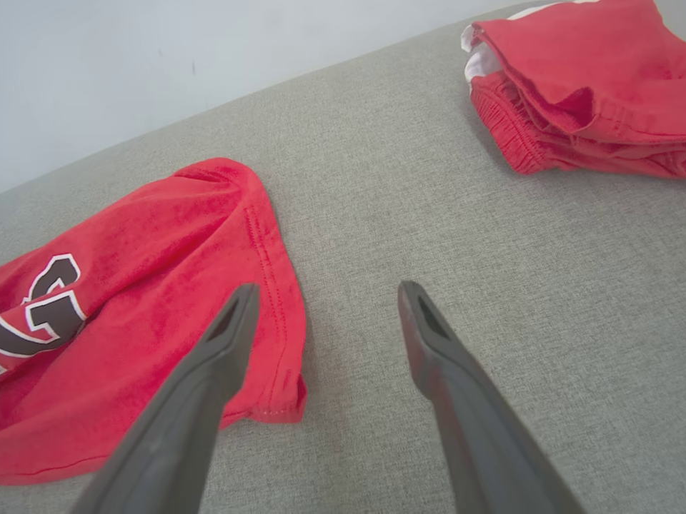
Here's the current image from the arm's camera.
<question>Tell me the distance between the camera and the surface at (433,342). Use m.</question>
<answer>0.085</answer>
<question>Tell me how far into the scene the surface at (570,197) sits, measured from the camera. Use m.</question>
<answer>0.209</answer>
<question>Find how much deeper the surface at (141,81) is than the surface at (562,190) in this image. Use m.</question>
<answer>0.339</answer>
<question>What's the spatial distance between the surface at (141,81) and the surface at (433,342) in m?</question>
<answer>0.642</answer>
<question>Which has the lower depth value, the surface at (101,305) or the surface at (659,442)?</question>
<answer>surface at (659,442)</answer>
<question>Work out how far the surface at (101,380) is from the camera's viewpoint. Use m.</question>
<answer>0.202</answer>
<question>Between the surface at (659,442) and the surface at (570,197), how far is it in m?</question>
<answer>0.134</answer>
